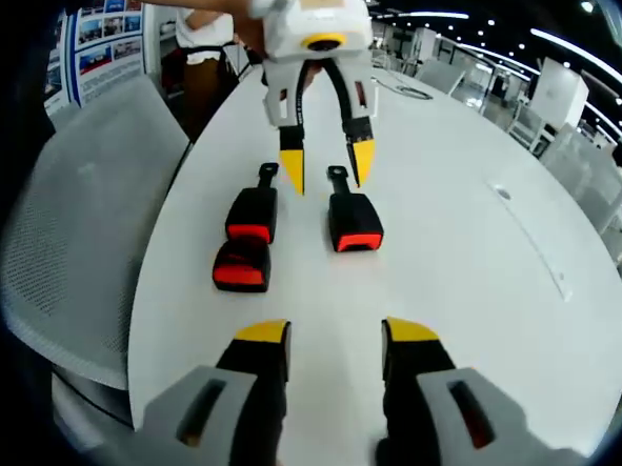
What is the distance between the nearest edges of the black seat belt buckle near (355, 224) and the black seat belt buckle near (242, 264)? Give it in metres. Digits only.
0.062

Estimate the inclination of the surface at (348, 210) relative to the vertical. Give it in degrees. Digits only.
83

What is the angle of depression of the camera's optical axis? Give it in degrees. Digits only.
50

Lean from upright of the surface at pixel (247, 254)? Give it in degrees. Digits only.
77

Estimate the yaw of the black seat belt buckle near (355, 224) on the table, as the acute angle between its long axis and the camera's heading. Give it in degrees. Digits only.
10

